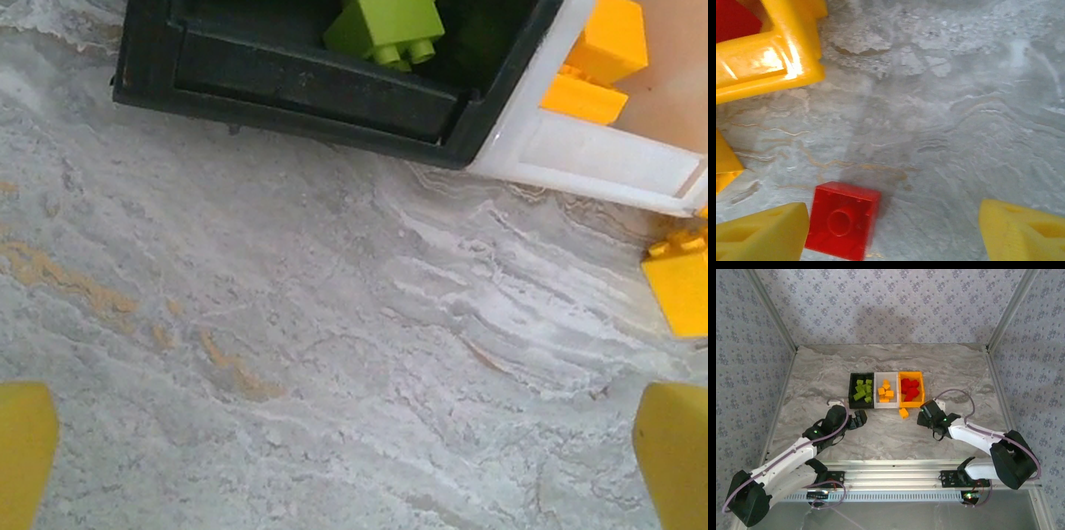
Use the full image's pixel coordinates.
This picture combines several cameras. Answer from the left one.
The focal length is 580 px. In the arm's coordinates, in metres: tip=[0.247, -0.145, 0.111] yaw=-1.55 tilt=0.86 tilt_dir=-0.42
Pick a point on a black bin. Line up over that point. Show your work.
Black bin: pixel (299, 94)
Where the gripper would land: (203, 400)
Error right in the image ≈ 0.014 m
Error up in the image ≈ 0.089 m
Image right, in the arm's axes = (cos(yaw), sin(yaw)) = (cos(-1.55), sin(-1.55)) = (0.021, -1.000)
Image up, in the arm's axes = (-sin(yaw), cos(yaw)) = (1.000, 0.021)
Move = error right * image right + error up * image up = 0.014 * (0.021, -1.000) + 0.089 * (1.000, 0.021) = (0.089, -0.012) m
Target = tip + move = (0.247, -0.145) + (0.089, -0.012) = (0.336, -0.157) m
Distance to move = sqrt(0.089^2 + (-0.012)^2) = 0.090 m
Lined up before the move (within 0.02 m)? 0.090 >= 0.02, so no
